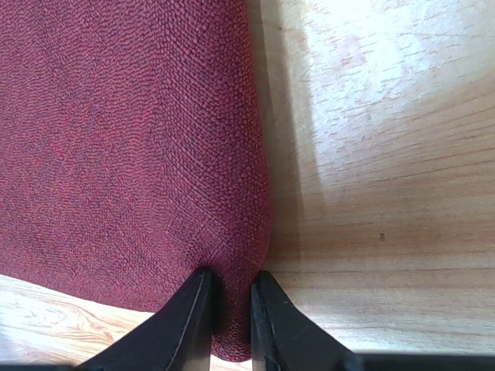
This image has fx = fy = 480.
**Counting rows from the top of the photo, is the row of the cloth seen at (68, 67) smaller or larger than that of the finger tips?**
smaller

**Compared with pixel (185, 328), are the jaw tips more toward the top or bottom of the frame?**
top

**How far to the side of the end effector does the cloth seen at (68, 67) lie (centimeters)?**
left 5.3 centimeters

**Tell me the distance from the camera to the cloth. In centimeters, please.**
about 15.5 centimeters

